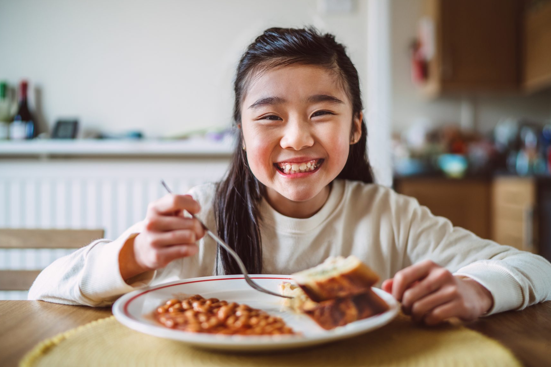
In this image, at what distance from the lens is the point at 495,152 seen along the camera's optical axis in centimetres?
335

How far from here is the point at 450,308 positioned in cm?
58

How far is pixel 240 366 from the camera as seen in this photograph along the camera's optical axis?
0.47m

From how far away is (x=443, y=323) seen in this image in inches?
23.7

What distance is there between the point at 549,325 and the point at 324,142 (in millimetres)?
484

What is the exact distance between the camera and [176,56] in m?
2.24

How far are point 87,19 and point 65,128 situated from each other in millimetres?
552

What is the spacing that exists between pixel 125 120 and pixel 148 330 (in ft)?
6.35

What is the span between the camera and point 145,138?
2260mm

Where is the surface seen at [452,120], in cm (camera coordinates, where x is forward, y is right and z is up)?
(358, 144, 51)

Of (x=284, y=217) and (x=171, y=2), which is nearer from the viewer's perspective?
(x=284, y=217)

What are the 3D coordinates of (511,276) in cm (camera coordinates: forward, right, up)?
(69, 37, -15)

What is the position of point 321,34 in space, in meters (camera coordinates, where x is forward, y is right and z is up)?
(1.08, 0.11, 0.36)

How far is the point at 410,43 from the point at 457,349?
346cm

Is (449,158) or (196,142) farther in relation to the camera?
(449,158)

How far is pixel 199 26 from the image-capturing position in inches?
87.6

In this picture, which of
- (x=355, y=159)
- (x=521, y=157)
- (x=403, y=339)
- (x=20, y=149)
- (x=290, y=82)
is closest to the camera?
(x=403, y=339)

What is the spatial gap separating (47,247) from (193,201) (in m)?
0.60

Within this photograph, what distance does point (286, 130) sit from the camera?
2.88 feet

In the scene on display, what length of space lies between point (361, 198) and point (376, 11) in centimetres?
137

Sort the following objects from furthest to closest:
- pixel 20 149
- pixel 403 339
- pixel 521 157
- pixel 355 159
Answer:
pixel 521 157
pixel 20 149
pixel 355 159
pixel 403 339

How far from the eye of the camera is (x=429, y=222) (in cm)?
101
